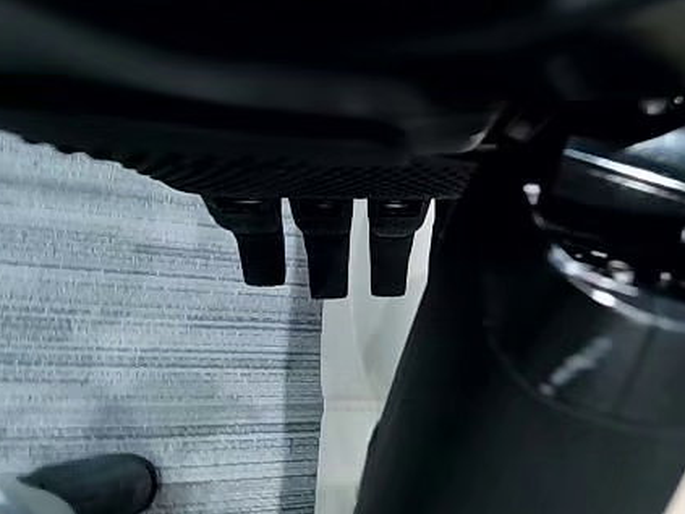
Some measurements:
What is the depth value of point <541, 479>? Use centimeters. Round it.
6 cm
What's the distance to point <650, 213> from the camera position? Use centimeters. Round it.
6 cm
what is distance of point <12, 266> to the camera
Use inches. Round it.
24 in
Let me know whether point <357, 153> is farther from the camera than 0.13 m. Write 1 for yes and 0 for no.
0
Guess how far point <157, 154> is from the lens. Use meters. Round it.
0.07 m
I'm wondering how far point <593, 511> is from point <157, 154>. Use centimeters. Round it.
7 cm
